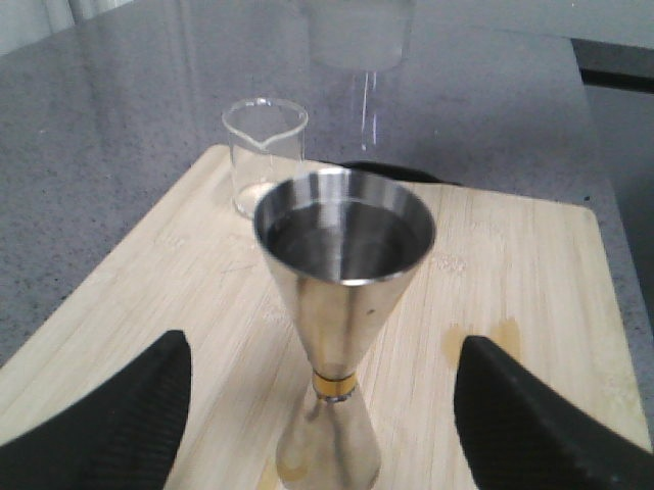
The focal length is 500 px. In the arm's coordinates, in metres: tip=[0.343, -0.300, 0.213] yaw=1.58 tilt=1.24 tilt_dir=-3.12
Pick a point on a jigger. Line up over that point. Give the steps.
Jigger: pixel (341, 296)
Spot straight below the gripper: below the picture
Gap right in the picture ~ 0.004 m
Gap up in the picture ~ 0.012 m
Picture right, in the arm's axes = (cos(yaw), sin(yaw)) = (cos(1.58), sin(1.58)) = (-0.009, 1.000)
Picture up, in the arm's axes = (-sin(yaw), cos(yaw)) = (-1.000, -0.009)
Move = gap right * picture right + gap up * picture up = 0.004 * (-0.009, 1.000) + 0.012 * (-1.000, -0.009) = (-0.012, 0.004) m
Target = tip + move = (0.343, -0.300) + (-0.012, 0.004) = (0.331, -0.296) m
Distance to move = sqrt((-0.012)**2 + 0.004**2) = 0.013 m
Already lined up (within 0.02 m)? 0.013 < 0.02, so yes
